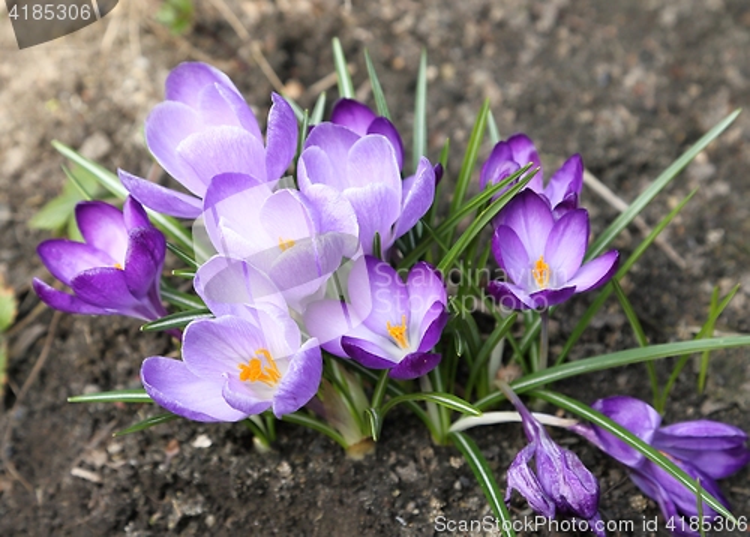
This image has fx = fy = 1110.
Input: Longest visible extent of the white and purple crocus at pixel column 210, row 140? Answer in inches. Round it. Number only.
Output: 2
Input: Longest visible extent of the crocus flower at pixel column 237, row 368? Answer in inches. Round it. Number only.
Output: 2
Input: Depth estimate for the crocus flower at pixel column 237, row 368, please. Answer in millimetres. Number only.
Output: 332
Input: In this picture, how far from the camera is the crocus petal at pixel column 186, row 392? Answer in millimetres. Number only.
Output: 327
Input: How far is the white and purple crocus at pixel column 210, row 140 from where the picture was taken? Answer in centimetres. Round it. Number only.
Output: 33
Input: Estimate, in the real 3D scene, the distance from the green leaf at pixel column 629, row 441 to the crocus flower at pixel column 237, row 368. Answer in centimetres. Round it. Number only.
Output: 13
